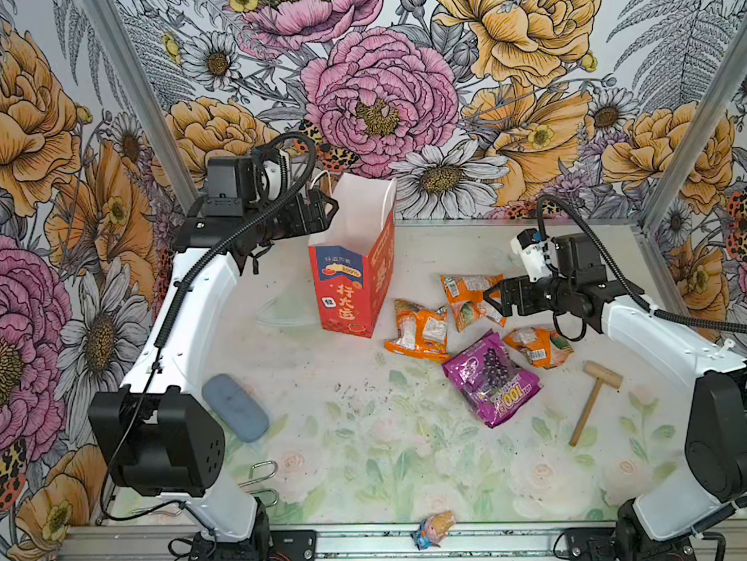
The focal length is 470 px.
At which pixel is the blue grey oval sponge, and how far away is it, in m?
(250, 422), 0.879 m
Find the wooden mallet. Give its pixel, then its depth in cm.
(603, 375), 94.2 cm
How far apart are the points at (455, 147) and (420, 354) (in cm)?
49.1
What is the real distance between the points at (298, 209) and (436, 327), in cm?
43.0
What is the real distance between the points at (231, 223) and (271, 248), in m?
0.14
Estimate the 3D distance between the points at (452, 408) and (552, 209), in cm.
62.7
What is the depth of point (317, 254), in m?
0.84
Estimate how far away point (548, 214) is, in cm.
127.3
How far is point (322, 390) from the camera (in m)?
0.95
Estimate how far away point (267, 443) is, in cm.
88.2
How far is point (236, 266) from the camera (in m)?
0.57
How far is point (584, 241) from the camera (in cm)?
71.3
